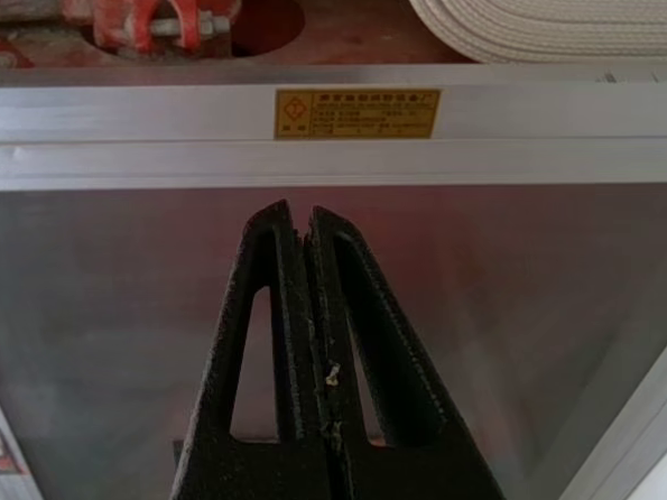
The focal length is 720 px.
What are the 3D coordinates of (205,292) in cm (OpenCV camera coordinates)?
(-9.5, 3.1, 53.4)

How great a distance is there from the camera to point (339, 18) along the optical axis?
1.571 ft

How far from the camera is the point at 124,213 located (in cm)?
46.9

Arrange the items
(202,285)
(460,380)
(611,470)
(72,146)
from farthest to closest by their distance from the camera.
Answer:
(611,470) → (460,380) → (202,285) → (72,146)

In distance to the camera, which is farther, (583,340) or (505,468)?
(505,468)

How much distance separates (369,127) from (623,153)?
15.9 cm

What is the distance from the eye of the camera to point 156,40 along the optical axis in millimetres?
426

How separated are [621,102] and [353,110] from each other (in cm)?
15.4

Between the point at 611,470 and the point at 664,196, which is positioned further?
the point at 611,470

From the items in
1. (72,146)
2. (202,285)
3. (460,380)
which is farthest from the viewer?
(460,380)

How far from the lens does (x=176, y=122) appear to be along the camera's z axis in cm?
42.0

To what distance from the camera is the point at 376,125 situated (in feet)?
1.421

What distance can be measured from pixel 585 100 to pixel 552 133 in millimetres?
27

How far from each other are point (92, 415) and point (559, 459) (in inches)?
18.42

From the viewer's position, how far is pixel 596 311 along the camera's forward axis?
1.948 ft

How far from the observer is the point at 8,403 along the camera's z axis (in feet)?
2.031

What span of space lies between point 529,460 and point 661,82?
0.457 meters

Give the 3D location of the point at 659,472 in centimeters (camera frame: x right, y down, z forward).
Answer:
(33.1, 22.8, 79.1)

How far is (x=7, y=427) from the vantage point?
0.644 m

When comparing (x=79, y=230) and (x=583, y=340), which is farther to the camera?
(x=583, y=340)

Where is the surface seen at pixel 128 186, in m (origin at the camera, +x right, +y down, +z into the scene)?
(-0.130, -0.041, 0.449)

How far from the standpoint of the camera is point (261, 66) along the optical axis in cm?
42.0

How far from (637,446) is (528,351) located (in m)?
0.225
